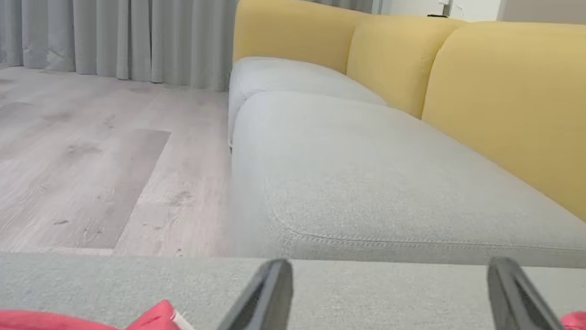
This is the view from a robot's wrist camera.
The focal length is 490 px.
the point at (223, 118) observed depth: 108.1 inches.
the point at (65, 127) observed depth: 89.1 inches.
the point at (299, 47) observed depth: 111.8 inches.
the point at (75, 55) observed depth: 141.5 inches.
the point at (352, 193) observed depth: 27.2 inches.
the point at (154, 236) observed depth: 52.1 inches.
